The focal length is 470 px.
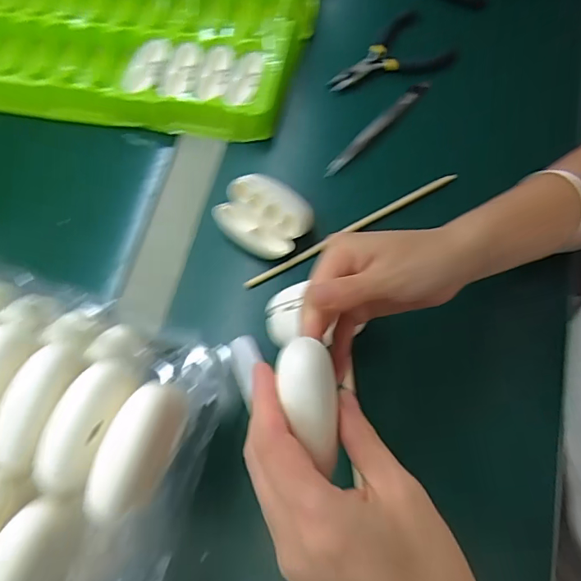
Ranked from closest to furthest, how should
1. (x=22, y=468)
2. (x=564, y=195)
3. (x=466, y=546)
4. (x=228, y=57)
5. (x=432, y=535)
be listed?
1. (x=432, y=535)
2. (x=22, y=468)
3. (x=564, y=195)
4. (x=466, y=546)
5. (x=228, y=57)

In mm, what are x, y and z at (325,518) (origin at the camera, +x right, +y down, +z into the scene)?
(13, 84, 175)

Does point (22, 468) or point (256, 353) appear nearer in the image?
point (22, 468)

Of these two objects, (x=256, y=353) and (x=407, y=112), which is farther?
(x=407, y=112)

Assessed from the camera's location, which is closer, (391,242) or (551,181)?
(391,242)

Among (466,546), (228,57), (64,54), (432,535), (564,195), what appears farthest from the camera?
(64,54)

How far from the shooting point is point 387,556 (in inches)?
6.83

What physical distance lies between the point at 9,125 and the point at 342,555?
46.2cm

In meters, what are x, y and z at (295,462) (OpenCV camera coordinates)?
(0.002, 0.068, 0.186)

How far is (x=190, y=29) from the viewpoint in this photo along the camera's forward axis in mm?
490

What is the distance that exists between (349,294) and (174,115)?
0.262 m

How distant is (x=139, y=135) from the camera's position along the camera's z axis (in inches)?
17.00

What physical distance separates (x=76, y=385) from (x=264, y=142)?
0.869ft

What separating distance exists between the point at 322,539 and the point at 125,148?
0.386 metres

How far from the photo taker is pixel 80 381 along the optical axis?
0.249 metres

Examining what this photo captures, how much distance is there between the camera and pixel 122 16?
1.712 feet

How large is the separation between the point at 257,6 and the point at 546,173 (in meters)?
0.328

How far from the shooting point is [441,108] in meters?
0.425

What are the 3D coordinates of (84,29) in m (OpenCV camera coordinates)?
(-0.193, -0.244, 0.443)

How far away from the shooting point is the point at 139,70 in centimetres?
42.5

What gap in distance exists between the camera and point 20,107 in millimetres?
445

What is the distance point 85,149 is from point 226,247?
183mm

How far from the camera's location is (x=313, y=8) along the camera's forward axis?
438 mm
